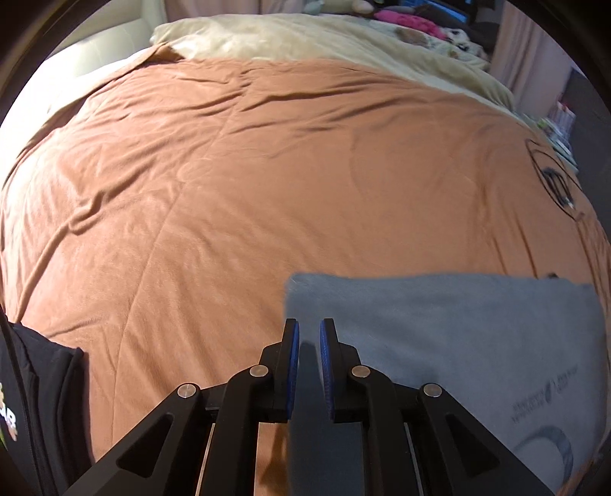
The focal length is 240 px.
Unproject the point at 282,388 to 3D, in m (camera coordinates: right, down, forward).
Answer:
(-0.008, 0.042, 0.072)

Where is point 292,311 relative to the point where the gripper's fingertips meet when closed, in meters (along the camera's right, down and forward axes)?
(-0.010, 0.000, 0.043)

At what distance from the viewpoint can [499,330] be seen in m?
0.17

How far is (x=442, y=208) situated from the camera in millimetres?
251

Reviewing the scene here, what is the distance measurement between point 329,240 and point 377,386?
0.17 metres

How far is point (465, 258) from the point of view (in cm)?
21.8

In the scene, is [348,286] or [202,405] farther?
[348,286]

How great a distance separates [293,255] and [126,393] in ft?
0.67

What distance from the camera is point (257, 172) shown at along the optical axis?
26.9cm

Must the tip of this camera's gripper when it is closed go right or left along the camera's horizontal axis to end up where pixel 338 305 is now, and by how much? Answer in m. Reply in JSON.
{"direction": "right", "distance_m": 0.025}

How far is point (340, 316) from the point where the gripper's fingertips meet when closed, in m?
0.05

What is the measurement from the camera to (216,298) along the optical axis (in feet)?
0.61

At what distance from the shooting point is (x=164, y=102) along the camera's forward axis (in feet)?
1.06

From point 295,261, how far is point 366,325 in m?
0.08

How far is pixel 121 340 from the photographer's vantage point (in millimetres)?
159

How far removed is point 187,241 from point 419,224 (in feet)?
0.81

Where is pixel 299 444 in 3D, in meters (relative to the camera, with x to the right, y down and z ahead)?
(-0.004, 0.114, 0.117)

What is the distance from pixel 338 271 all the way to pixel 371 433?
0.16 m

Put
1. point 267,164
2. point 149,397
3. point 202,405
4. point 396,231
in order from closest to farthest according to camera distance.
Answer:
1. point 202,405
2. point 149,397
3. point 396,231
4. point 267,164

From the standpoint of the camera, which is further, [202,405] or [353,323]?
[353,323]

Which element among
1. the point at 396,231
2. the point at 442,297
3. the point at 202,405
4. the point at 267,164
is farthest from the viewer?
the point at 267,164

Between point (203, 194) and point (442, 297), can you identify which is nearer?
point (442, 297)

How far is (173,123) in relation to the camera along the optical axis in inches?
12.24

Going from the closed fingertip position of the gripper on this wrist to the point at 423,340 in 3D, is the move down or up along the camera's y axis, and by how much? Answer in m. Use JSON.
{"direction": "down", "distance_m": 0.027}

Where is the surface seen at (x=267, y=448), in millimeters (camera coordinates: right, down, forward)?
(-28, 131, 128)

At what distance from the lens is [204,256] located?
207 millimetres

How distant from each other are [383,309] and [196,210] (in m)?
0.22
